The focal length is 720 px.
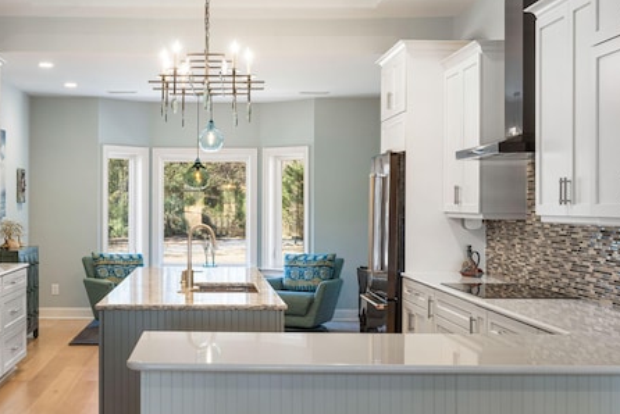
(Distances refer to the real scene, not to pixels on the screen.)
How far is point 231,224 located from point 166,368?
295 inches

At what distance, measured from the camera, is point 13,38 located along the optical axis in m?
5.45

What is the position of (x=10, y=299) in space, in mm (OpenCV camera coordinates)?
(-2313, 715, 5383)

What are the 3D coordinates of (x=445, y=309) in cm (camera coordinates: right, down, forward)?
(79, 60, 424)

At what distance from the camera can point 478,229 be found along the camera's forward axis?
210 inches

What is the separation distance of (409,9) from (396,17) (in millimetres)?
214

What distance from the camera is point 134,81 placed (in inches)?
298

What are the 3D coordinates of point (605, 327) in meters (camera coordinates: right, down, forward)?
(1.18, 0.48, 2.95)

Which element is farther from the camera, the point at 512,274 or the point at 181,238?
the point at 181,238

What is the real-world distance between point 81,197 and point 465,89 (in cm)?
539

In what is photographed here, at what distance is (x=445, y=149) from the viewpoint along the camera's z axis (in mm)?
5176

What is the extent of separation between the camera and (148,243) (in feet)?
30.2

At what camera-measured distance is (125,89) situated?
8.08 m

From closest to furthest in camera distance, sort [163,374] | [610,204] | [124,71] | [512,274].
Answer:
[163,374]
[610,204]
[512,274]
[124,71]

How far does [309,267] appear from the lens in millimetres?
7789

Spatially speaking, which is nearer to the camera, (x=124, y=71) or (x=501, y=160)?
(x=501, y=160)

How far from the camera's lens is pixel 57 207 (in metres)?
8.54

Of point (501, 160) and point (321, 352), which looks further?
point (501, 160)

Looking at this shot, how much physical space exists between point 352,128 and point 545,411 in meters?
6.88

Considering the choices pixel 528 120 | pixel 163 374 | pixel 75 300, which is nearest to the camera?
pixel 163 374

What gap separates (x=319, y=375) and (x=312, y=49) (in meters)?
3.93

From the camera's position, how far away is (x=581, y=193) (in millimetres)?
3283

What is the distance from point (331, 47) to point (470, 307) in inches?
103
